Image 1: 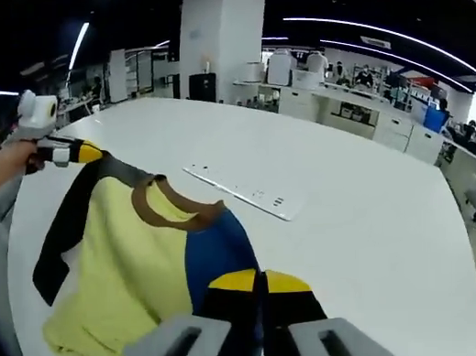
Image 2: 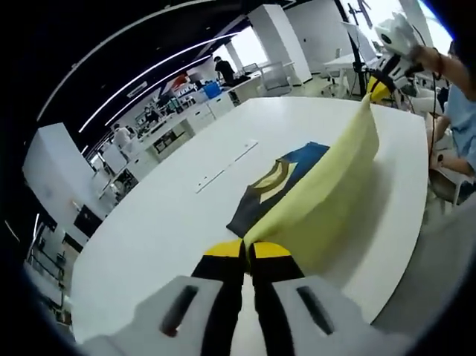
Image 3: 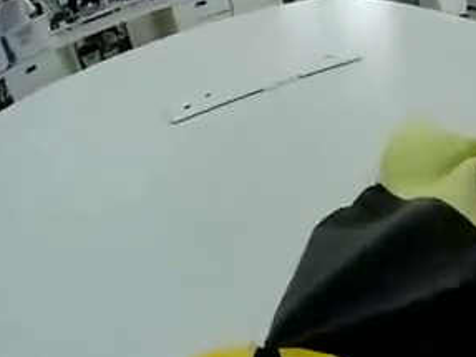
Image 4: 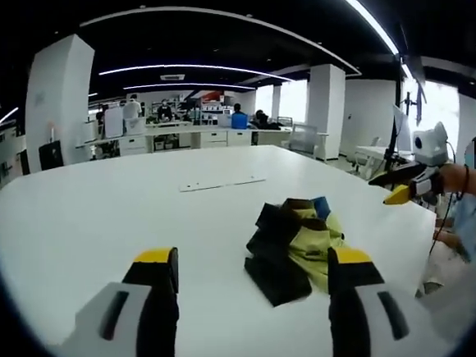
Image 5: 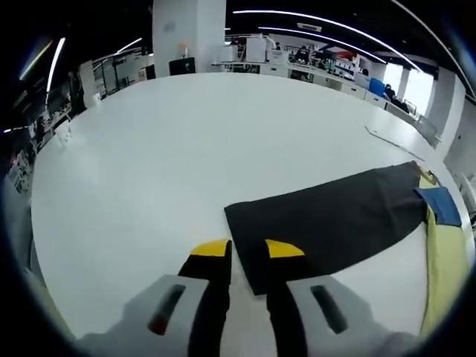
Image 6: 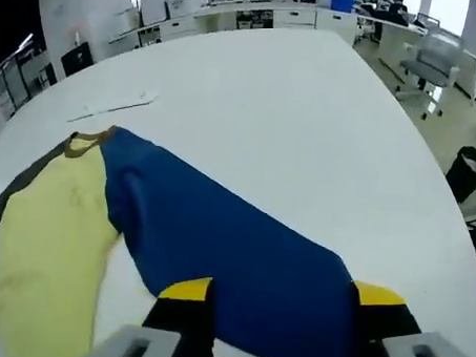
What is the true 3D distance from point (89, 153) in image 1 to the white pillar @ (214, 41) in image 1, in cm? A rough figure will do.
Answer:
approximately 276 cm
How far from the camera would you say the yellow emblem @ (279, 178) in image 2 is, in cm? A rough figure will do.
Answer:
approximately 39 cm
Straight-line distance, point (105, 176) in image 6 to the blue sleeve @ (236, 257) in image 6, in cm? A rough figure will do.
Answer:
approximately 20 cm
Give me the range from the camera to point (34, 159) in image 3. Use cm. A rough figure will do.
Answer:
approximately 45 cm
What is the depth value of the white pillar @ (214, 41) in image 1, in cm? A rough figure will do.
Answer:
approximately 224 cm
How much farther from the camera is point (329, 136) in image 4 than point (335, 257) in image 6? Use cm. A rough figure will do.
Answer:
391 cm
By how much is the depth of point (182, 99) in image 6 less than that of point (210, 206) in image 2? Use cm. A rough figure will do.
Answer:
6 cm
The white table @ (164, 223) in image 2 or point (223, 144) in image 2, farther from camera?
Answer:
point (223, 144) in image 2
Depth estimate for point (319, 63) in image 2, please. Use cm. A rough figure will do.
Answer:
approximately 333 cm
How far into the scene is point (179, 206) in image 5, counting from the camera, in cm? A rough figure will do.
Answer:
approximately 16 cm
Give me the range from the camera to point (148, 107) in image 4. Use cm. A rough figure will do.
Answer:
approximately 570 cm
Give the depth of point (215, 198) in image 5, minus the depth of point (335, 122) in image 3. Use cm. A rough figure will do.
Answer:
-16 cm
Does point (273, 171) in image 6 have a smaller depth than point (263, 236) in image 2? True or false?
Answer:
false
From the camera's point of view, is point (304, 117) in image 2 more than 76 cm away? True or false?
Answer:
false
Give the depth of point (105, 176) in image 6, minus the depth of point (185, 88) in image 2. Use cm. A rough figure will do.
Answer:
-467 cm
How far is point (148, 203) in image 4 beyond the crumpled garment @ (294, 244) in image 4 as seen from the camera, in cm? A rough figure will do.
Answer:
approximately 17 cm
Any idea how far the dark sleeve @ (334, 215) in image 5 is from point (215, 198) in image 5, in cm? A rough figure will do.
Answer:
approximately 14 cm
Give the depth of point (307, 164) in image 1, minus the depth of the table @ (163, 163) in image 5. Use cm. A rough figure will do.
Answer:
26 cm
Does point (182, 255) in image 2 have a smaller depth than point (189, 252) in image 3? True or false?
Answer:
false
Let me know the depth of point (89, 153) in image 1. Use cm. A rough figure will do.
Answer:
approximately 24 cm
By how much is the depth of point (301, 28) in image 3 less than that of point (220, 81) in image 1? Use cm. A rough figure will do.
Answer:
181 cm
